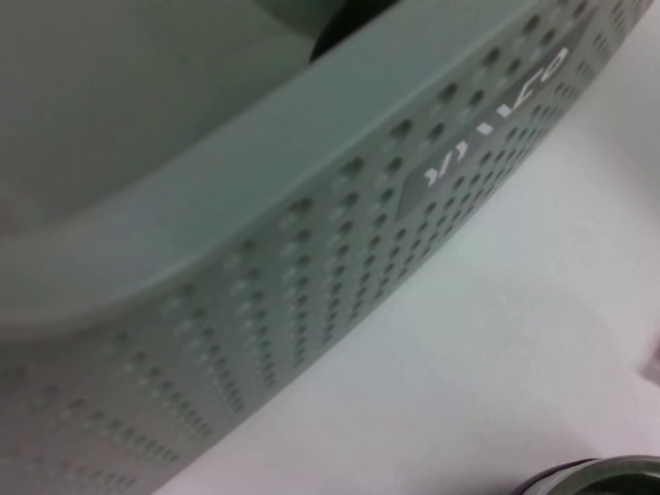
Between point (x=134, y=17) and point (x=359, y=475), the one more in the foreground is point (x=359, y=475).
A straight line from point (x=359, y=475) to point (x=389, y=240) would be nine centimetres long.
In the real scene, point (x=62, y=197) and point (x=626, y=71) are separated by twenty-three centimetres, point to point.
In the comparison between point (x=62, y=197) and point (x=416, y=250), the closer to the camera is point (x=416, y=250).
